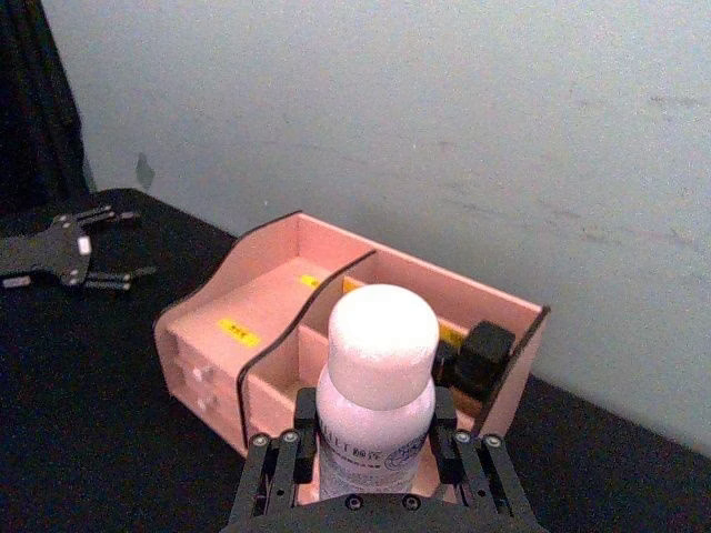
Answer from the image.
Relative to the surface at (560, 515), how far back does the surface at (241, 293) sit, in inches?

around 3.9 inches

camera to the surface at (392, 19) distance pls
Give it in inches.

around 16.7 inches

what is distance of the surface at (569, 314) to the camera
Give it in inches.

around 17.2 inches

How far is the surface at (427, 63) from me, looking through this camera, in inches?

around 16.6 inches

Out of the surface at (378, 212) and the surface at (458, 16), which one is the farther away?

the surface at (378, 212)

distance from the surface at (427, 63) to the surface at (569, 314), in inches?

around 11.2 inches

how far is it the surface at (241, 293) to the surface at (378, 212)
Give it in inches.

around 7.7 inches

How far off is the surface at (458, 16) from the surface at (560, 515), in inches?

around 16.8 inches

